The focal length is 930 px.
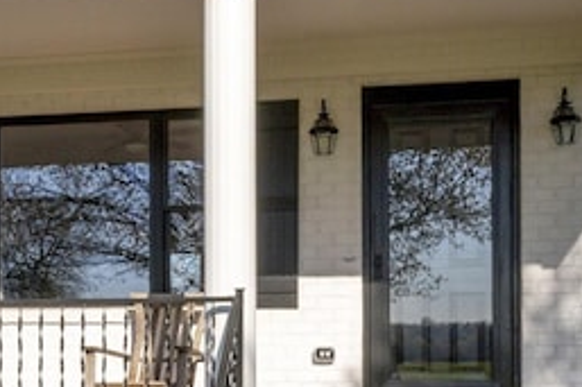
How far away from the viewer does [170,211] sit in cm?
606

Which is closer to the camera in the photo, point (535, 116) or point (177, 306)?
point (177, 306)

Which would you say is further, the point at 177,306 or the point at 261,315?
the point at 261,315

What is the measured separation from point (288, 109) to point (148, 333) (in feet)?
6.29

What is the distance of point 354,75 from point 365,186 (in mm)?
699

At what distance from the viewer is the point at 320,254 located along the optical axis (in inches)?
230

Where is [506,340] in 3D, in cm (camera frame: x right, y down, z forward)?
(132, 91, 574)

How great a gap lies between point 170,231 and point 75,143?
90 centimetres

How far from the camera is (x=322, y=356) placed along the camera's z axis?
574 cm

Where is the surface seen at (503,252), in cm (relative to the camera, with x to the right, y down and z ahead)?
(131, 37, 584)

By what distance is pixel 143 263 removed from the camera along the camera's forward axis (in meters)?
6.05

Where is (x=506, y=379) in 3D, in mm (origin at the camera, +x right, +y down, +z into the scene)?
(1316, 1142, 5704)

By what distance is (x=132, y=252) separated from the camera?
6079 mm

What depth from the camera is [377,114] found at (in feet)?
19.7

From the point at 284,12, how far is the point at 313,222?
4.25 ft

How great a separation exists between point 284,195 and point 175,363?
1569 millimetres

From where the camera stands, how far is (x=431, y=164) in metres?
5.98

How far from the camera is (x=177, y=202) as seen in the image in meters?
6.08

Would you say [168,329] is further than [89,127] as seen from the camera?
No

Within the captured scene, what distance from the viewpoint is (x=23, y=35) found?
5698 mm

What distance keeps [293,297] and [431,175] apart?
1160 mm
